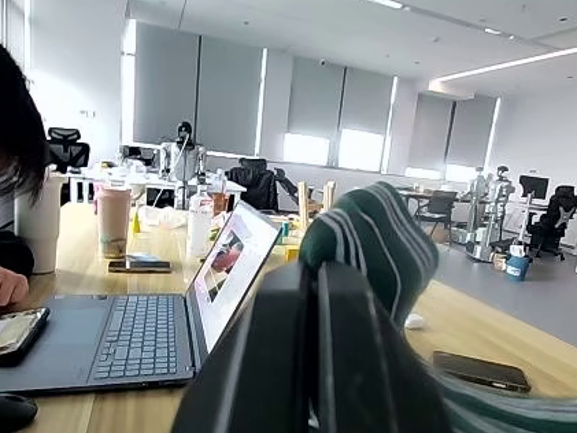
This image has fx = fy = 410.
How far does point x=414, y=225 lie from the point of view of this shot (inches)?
5.1 inches
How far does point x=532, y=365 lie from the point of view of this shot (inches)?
25.1 inches
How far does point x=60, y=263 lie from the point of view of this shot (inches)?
34.4 inches
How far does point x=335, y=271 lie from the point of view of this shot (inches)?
3.4 inches
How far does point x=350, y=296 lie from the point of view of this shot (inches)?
3.0 inches
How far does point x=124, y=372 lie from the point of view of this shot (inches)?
19.7 inches
